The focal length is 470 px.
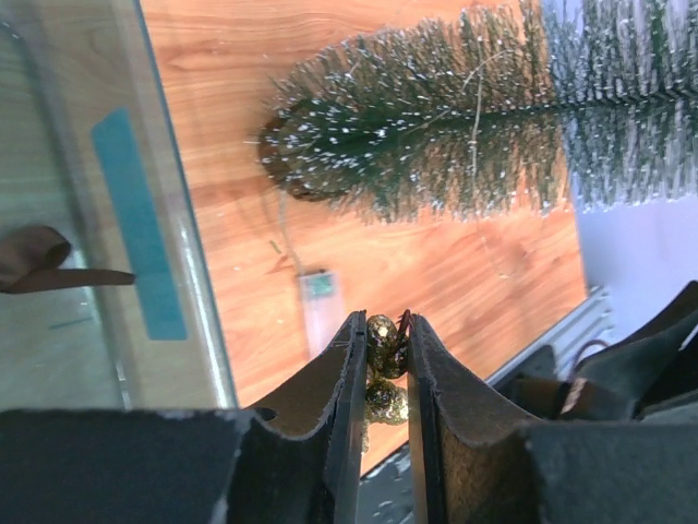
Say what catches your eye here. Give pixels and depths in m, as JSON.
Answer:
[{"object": "gold ornament", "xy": [384, 366], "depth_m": 0.138}]

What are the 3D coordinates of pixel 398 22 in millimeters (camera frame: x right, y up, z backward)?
(50, 239, -469)

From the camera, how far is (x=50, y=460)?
1.32 inches

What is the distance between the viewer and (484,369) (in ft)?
1.766

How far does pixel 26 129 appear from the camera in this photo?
10.98 inches

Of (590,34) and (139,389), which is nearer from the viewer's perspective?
(590,34)

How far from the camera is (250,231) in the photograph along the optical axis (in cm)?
36.2

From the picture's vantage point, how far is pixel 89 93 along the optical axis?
29.9 cm

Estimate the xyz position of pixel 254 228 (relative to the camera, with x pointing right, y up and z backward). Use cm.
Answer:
(-7.0, 2.5, -36.4)

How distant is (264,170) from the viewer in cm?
37.1

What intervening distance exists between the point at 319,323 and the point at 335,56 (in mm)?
198

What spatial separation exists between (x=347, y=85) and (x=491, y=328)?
37.3 cm

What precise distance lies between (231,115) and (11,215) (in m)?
0.153

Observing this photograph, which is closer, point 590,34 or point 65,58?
point 590,34

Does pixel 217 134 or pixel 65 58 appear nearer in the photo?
pixel 65 58

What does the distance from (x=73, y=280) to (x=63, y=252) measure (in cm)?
1.8

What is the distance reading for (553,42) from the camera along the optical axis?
0.715 ft

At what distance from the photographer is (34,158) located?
28.1cm
